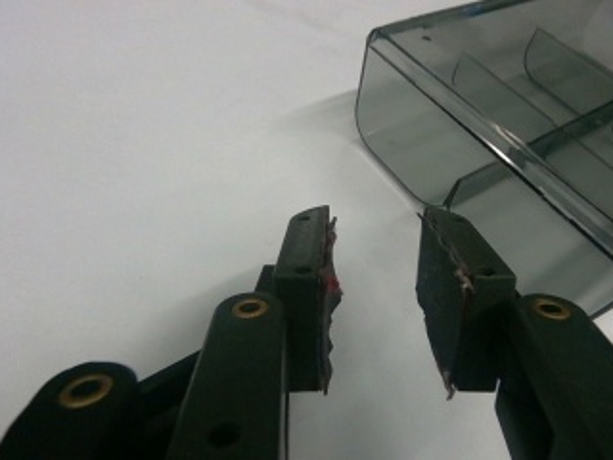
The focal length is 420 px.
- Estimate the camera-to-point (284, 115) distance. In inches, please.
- 7.8 in
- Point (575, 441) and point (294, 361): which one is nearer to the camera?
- Point (575, 441)
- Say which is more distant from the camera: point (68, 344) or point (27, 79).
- Point (27, 79)
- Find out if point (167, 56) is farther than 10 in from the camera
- No
